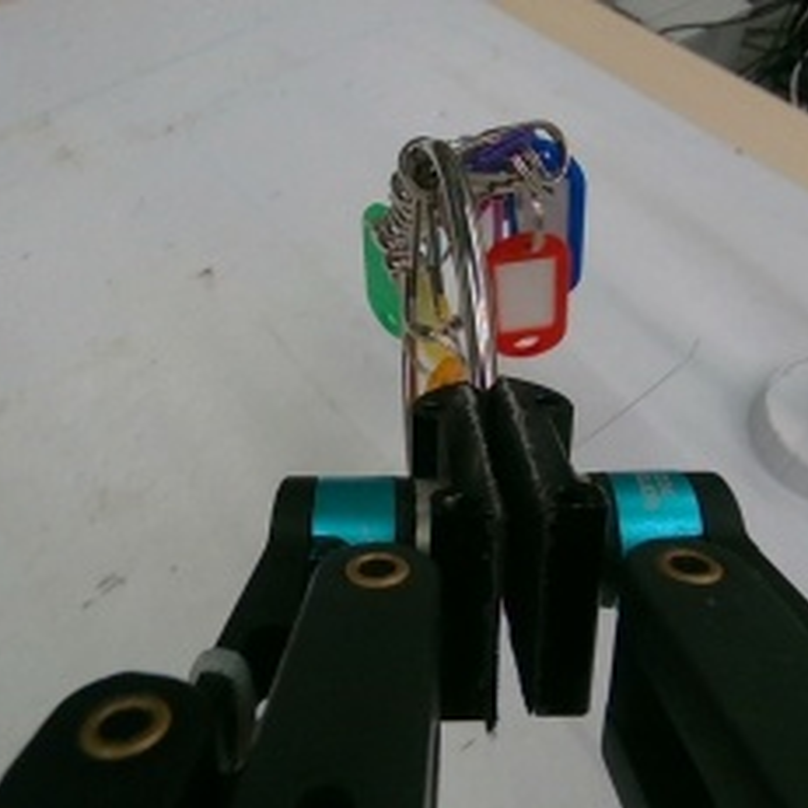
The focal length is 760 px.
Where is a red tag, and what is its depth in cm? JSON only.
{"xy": [533, 253], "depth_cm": 17.4}
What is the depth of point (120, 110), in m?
0.411
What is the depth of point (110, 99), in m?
0.418
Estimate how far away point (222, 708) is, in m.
0.063
